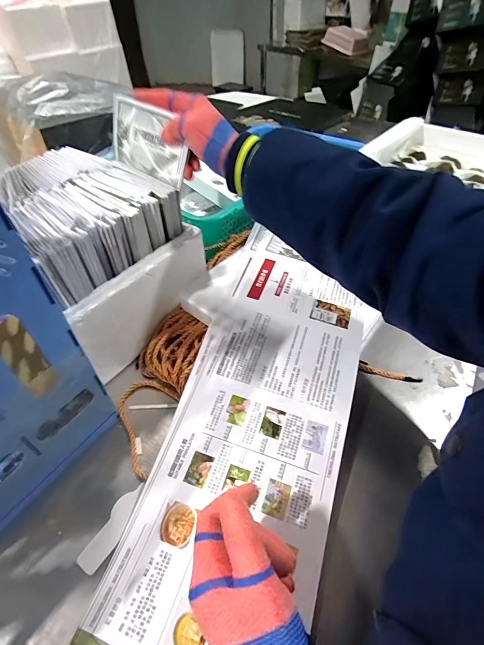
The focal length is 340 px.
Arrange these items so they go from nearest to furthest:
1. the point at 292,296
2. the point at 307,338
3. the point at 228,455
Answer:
the point at 228,455 < the point at 307,338 < the point at 292,296

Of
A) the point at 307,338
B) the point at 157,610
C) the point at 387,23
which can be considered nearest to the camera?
the point at 157,610

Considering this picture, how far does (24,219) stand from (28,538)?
31.7 centimetres

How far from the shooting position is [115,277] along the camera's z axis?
0.392m

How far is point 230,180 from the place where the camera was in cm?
40.7

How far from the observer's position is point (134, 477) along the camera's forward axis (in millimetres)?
348

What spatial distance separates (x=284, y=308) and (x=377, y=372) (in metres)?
0.141

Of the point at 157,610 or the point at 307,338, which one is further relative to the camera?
the point at 307,338

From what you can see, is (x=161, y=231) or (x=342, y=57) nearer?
(x=161, y=231)

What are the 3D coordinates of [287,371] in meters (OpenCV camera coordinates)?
(0.052, 0.055, 0.387)

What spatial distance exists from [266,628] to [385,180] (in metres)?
0.345

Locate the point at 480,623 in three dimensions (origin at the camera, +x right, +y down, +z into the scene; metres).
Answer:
(0.115, 0.146, 0.166)

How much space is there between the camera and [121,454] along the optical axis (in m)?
0.366

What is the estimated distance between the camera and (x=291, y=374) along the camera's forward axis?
1.265ft

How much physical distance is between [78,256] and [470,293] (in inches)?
13.77

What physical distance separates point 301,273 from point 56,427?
0.347 meters

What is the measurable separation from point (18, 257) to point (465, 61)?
1.999 metres

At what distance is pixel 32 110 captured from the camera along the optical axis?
2.037ft

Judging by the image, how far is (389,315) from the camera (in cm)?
35.3

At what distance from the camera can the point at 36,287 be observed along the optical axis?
0.258 m

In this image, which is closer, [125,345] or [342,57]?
[125,345]

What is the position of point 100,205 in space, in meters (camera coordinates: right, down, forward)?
(-0.159, -0.131, 0.386)

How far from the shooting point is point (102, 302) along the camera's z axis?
1.212 feet
